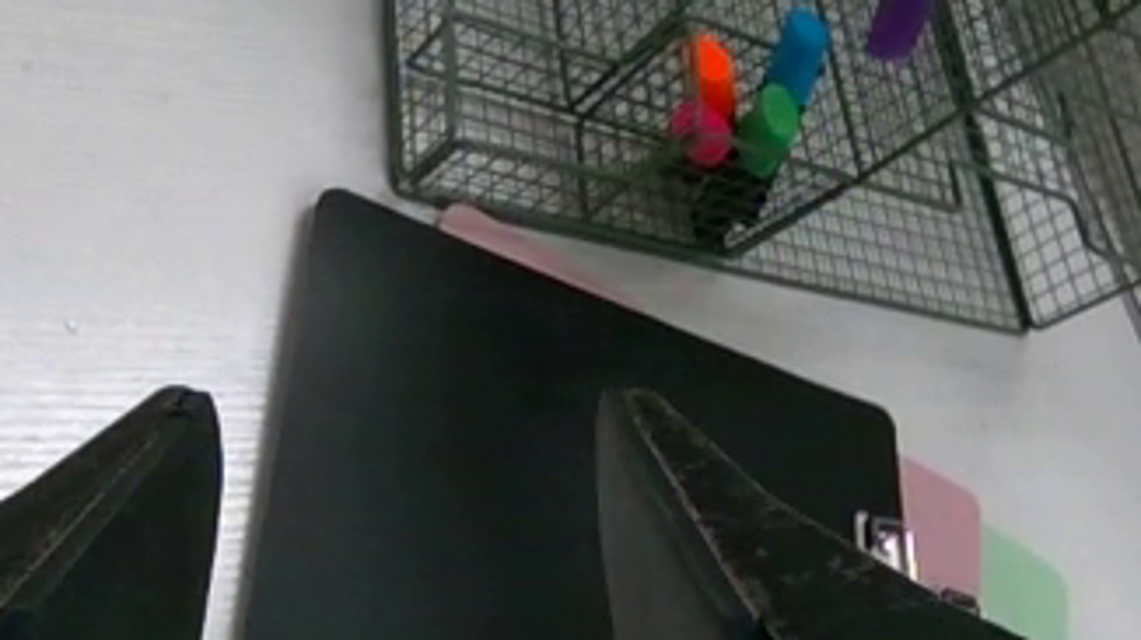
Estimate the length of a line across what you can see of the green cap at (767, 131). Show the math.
Real span ≈ 3.6 cm
Endpoints: (748, 170), (787, 92)
Span in the image = √((787 - 748)² + (170 - 92)²) = 87 px
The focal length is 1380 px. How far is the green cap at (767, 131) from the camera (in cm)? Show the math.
Distance = focal length · real span / span in the image = 1380 · 3.6 / 87 = 57.1 cm
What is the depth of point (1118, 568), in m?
0.699
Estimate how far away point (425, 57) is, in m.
0.596
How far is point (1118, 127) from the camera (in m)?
0.889
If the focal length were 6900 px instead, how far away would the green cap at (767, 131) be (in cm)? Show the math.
Distance = focal length · real span / span in the image = 6900 · 3.6 / 87 = 285.5 cm
